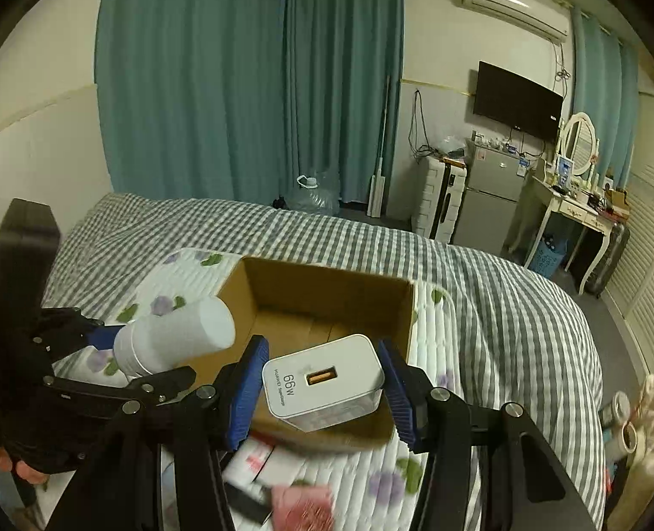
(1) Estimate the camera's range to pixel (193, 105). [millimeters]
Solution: 1022
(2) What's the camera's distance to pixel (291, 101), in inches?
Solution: 72
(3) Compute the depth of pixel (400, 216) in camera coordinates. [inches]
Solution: 86
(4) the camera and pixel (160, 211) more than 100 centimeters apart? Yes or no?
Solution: No.
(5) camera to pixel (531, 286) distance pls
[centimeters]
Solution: 39
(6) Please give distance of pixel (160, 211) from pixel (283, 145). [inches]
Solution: 66
